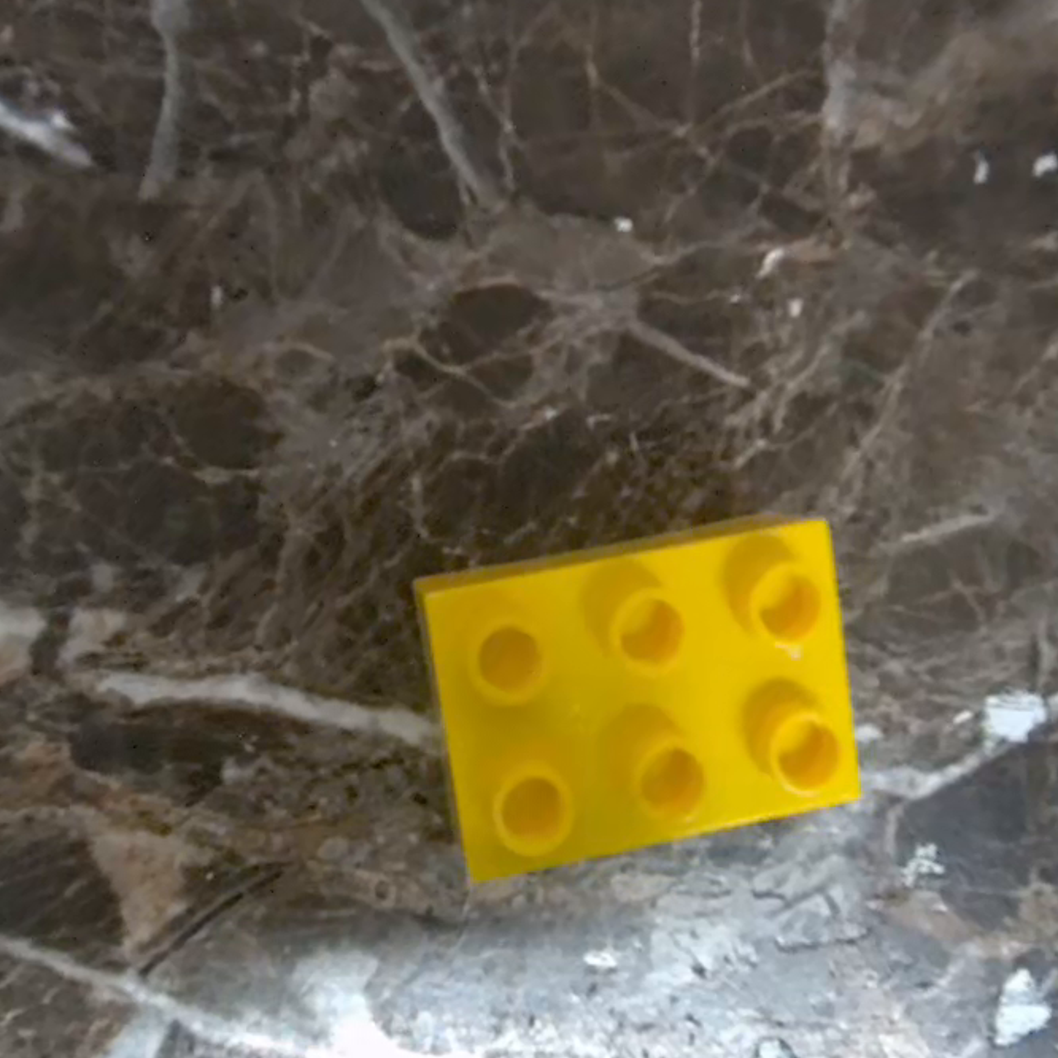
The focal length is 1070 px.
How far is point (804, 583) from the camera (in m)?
0.121
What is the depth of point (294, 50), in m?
0.131
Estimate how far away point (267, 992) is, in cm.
13.9
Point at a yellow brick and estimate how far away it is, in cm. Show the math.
Pixel: (639, 695)
Edge pixels: (443, 733), (845, 660)
Size in the image = sqrt((845 - 443)**2 + (733 - 660)**2) = 409 px
Actual size ~ 4.7 cm
Distance = focal length * actual size / size in the image = 1070 * 4.7 / 409 = 12.3 cm
